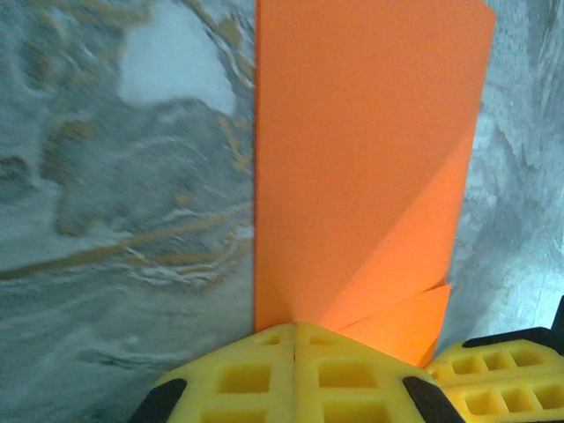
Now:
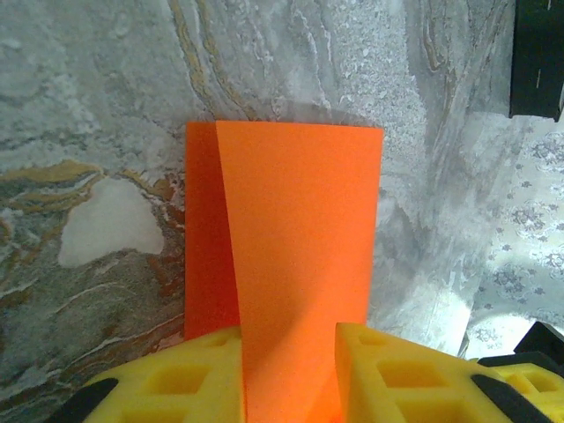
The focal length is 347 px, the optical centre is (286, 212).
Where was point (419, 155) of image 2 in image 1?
[522, 67]
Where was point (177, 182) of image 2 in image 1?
[245, 27]
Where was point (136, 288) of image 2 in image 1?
[206, 152]
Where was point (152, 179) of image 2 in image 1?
[217, 15]
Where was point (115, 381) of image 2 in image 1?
on the gripper
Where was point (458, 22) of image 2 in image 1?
out of view
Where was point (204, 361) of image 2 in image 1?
on the gripper
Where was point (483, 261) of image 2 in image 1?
out of view
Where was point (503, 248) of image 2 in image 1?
out of view
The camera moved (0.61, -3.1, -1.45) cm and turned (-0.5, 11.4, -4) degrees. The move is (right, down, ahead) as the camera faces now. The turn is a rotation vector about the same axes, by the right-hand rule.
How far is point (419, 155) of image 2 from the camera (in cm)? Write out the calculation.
In image 1: (522, 67)
Lens distortion: small
Corrected for the turn = (522, 67) rotated by (0.5, -11.4, 4) degrees = (441, 92)
Shift in y = 92 - 155 = -63 px
Pixels from centre = 92 - 212 = -120 px
Depth = (focal length · move down - pixels from centre · move ahead) / shift = (347 · (-3.1) - (-120) · (-1.45)) / (-63) = (-1075.7 - 174) / (-63) = -1249.7 / (-63) = 19.8 cm
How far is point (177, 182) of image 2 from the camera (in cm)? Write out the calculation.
In image 1: (245, 27)
Lens distortion: small
Corrected for the turn = (245, 27) rotated by (0.5, -11.4, 4) degrees = (186, 10)
Shift in y = 10 - 182 = -172 px
Pixels from centre = 10 - 212 = -202 px
Depth = (focal length · move down - pixels from centre · move ahead) / shift = (347 · (-3.1) - (-202) · (-1.45)) / (-172) = (-1075.7 - 292.9) / (-172) = -1368.6 / (-172) = 8.0 cm
